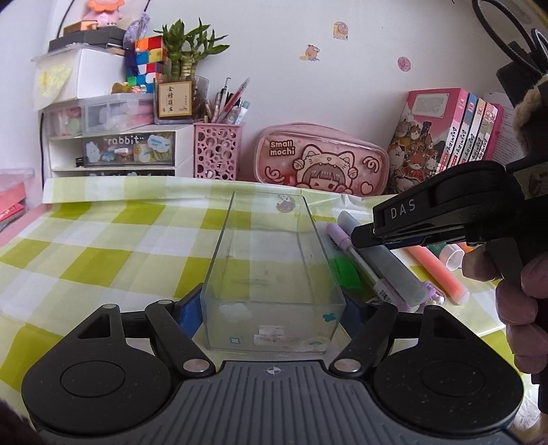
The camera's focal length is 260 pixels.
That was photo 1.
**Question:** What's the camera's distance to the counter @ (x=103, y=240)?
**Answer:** It's roughly 9.0 inches from the lens.

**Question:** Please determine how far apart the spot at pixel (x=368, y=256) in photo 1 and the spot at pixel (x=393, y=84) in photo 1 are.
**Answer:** Around 15.6 inches, point to point.

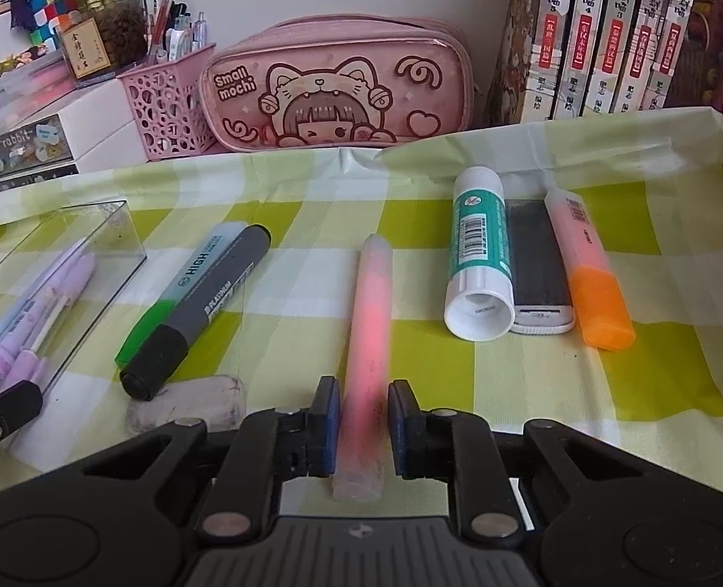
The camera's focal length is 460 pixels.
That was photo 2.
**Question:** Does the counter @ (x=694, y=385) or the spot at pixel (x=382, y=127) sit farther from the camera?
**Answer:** Looks like the spot at pixel (x=382, y=127).

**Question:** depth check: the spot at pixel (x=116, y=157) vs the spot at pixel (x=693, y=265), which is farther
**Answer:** It's the spot at pixel (x=116, y=157).

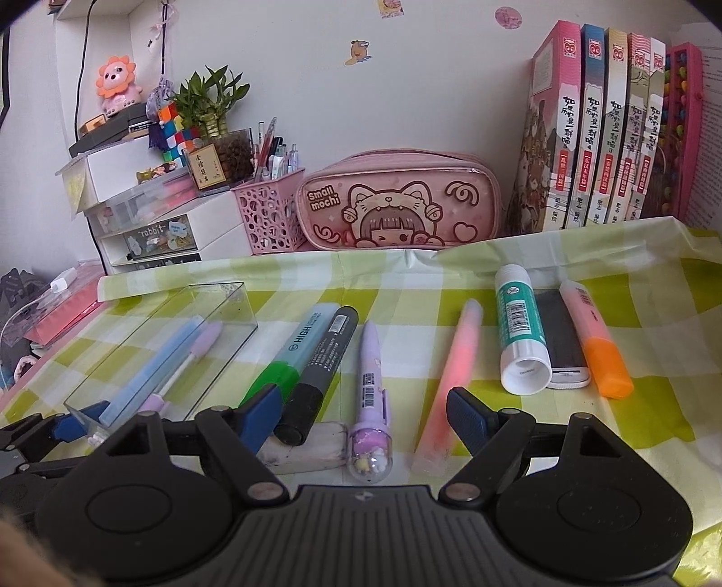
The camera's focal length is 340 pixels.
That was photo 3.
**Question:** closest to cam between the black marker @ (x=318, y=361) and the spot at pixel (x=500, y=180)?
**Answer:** It looks like the black marker @ (x=318, y=361) is nearer.

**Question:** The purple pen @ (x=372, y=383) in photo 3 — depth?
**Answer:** Roughly 7.3 inches from the viewpoint.

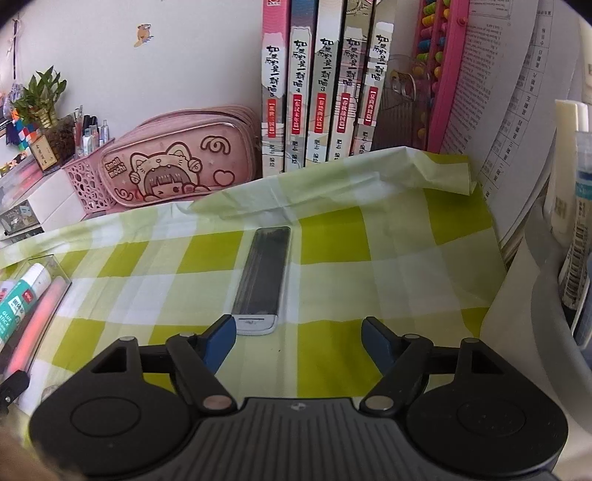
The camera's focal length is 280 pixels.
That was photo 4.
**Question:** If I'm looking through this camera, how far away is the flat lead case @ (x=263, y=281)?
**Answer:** Around 8.2 inches.

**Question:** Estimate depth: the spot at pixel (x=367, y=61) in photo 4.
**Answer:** Looks like 6.2 inches.

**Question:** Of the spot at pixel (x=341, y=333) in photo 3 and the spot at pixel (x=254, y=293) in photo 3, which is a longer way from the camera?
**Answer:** I'd go with the spot at pixel (x=254, y=293) in photo 3.

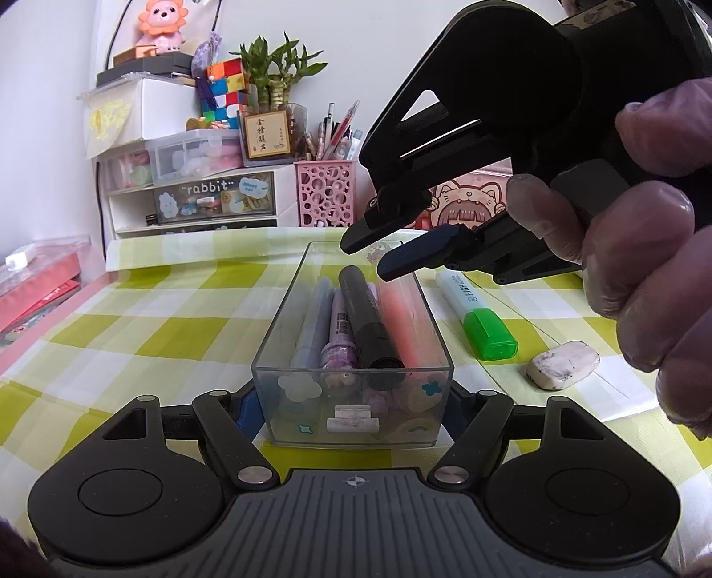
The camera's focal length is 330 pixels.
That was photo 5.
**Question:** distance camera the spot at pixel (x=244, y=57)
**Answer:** The camera is 12.9 inches from the spot at pixel (x=244, y=57).

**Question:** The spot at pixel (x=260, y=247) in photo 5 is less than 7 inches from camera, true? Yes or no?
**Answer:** No

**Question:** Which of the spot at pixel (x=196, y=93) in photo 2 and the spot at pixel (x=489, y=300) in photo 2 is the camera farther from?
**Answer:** Looks like the spot at pixel (x=196, y=93) in photo 2.

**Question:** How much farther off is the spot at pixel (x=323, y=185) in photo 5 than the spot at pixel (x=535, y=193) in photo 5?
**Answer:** Something like 12.7 inches.

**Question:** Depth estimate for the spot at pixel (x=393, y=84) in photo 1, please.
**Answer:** I'd estimate 15.8 inches.

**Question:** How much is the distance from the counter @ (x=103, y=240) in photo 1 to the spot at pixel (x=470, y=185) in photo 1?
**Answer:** About 11.8 inches.

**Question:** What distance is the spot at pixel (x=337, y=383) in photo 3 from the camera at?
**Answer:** Around 8.4 inches.

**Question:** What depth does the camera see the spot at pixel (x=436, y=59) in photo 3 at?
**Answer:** That's 12.2 inches.

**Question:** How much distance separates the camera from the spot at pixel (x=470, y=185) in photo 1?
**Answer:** The camera is 3.2 inches from the spot at pixel (x=470, y=185) in photo 1.

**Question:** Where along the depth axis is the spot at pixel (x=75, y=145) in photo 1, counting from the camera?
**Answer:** Looks like 11.5 inches.

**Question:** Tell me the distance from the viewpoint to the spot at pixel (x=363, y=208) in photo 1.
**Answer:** 14.3 inches, roughly.

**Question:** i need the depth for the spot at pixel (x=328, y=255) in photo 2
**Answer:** Maybe 10.1 inches.

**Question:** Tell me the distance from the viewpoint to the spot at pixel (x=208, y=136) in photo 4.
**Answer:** About 11.1 inches from the camera.

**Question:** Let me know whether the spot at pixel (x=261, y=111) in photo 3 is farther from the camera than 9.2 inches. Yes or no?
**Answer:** Yes

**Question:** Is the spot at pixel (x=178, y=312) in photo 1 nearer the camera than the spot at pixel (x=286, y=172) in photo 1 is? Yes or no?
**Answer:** Yes

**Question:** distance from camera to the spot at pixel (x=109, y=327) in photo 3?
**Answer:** It's 13.8 inches away.

